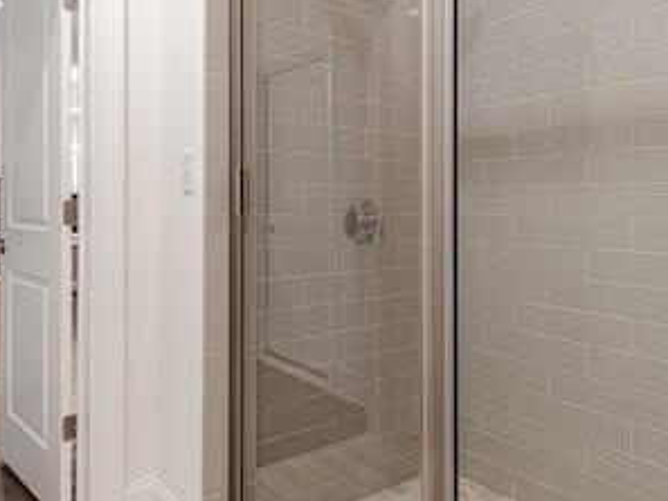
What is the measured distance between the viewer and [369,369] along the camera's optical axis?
1.58m

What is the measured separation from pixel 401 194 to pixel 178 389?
0.94 metres

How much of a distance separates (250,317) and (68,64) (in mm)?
1073

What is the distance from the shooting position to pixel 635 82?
5.29ft

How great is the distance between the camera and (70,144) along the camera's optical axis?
1907 mm

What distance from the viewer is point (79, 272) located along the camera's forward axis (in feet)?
5.86

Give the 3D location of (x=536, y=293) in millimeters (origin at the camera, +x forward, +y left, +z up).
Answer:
(1829, -645, -129)

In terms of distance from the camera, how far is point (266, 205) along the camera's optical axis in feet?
5.32

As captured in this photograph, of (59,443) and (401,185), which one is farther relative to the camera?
(59,443)

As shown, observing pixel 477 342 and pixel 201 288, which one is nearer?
pixel 477 342

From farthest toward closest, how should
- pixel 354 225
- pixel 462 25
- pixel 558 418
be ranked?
pixel 558 418, pixel 354 225, pixel 462 25

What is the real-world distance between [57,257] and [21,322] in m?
0.49

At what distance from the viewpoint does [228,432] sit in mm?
1669

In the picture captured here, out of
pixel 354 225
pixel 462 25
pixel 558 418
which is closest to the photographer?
pixel 462 25

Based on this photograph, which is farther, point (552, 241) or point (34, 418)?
point (34, 418)

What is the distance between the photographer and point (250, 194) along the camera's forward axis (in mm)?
1627

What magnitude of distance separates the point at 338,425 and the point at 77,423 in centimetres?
90

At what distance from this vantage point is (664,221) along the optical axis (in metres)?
1.60

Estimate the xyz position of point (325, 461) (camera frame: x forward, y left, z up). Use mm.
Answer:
(1668, 26, -595)

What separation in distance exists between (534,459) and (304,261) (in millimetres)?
981

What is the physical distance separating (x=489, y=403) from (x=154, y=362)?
1062 millimetres

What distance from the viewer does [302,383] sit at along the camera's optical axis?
1664 mm

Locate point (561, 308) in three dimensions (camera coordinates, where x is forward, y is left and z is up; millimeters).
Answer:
(1825, -721, -178)
